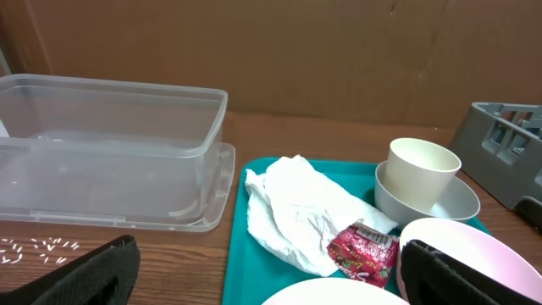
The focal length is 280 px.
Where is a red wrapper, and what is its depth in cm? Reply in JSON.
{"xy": [364, 253], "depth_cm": 26.3}
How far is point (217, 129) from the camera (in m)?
0.300
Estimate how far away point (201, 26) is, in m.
0.522
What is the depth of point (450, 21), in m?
0.519
